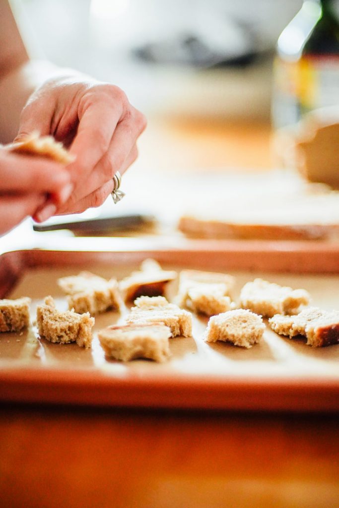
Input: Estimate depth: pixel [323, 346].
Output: Around 43.8cm.
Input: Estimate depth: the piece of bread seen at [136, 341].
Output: Around 41.8cm.
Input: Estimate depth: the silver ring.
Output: Around 49.3cm.
